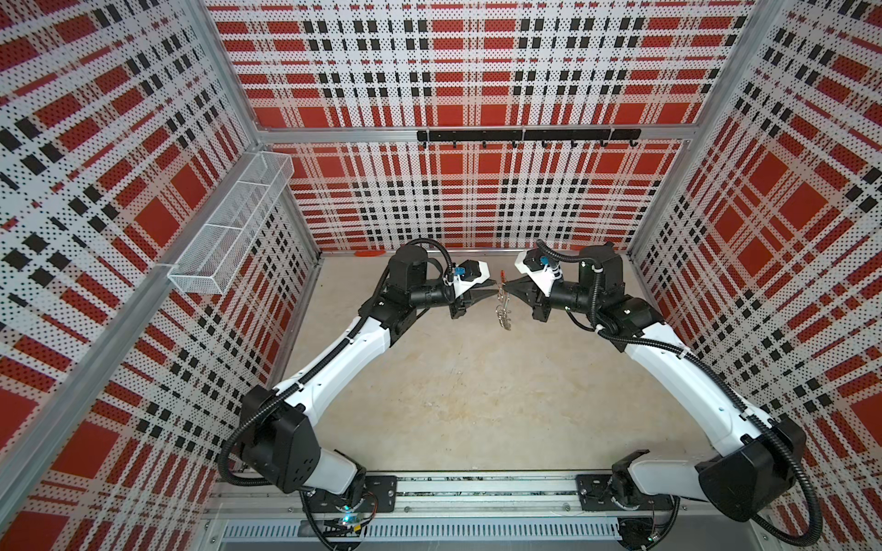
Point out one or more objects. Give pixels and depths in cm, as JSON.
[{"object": "white wire mesh basket", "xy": [214, 257], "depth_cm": 71.0}, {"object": "black hook rail", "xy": [514, 136], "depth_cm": 91.1}]
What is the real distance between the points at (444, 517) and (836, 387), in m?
0.785
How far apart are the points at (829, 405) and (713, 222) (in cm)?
47.6
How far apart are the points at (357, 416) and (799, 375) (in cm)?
97.4
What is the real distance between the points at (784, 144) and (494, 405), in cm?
86.1
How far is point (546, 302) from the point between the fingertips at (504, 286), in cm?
10.5
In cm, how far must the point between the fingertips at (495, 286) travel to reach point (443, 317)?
12.5
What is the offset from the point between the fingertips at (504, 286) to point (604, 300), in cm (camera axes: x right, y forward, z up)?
14.9, -14.4, -2.3
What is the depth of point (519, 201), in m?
1.149
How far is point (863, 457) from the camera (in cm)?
56.1
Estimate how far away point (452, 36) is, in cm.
76.3
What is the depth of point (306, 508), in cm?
72.9
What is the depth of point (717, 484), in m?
0.436
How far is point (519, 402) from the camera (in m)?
0.888
